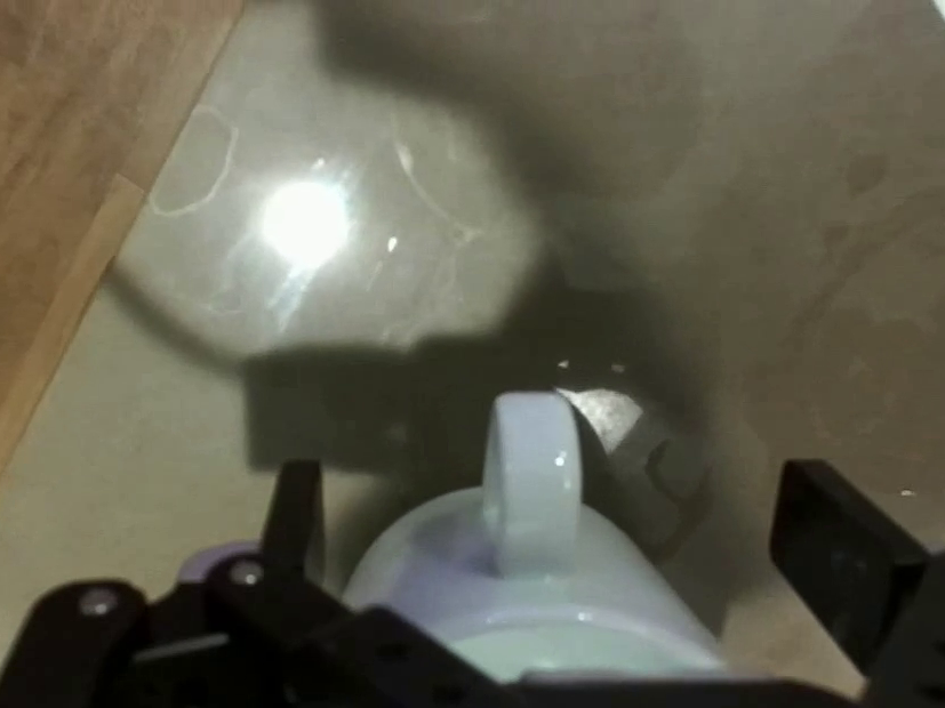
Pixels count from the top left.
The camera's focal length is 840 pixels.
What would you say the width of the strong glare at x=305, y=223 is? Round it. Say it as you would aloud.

two centimetres

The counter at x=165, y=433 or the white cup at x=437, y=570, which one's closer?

the white cup

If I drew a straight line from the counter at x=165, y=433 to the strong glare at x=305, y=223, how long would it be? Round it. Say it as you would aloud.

six centimetres

